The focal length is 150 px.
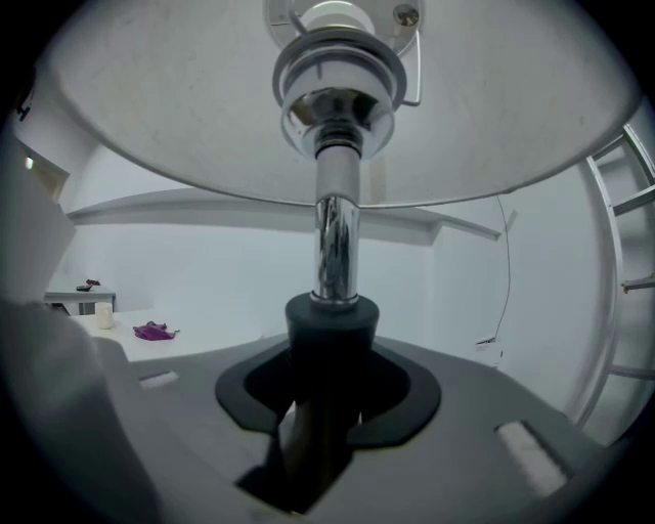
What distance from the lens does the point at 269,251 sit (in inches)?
29.33

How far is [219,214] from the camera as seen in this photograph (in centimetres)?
74.2

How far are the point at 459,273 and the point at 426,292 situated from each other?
26.0 cm

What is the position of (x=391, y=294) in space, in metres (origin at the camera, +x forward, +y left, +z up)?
(0.791, -0.329, -0.202)

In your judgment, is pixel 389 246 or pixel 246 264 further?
pixel 389 246

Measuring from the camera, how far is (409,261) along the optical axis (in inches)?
32.61

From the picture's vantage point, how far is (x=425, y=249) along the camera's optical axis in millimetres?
851

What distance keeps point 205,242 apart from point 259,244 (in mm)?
334

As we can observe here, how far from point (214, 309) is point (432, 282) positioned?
4.072 ft

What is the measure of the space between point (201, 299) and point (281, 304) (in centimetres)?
46.2

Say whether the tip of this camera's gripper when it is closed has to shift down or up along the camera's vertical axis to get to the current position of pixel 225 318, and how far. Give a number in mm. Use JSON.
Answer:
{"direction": "down", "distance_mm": 267}

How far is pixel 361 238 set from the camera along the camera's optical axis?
0.81m

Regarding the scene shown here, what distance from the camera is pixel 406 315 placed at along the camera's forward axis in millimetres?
788

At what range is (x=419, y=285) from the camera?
0.82 metres

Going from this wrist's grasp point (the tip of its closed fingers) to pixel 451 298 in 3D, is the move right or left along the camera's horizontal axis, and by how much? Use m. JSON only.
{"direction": "right", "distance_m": 0.744}

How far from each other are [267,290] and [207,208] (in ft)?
2.00

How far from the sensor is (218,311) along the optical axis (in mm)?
678

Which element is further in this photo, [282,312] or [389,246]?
[389,246]

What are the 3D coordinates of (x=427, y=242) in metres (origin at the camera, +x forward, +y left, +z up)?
(0.859, -0.595, 0.092)

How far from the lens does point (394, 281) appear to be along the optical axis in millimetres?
802

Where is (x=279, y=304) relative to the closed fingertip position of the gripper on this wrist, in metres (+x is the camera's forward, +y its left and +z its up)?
(0.612, 0.242, -0.181)

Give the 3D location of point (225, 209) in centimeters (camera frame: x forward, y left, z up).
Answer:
(74.8, 58.8, 26.7)

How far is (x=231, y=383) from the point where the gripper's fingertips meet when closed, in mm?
71

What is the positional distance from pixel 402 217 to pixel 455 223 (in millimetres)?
375

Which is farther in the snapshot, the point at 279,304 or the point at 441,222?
the point at 441,222
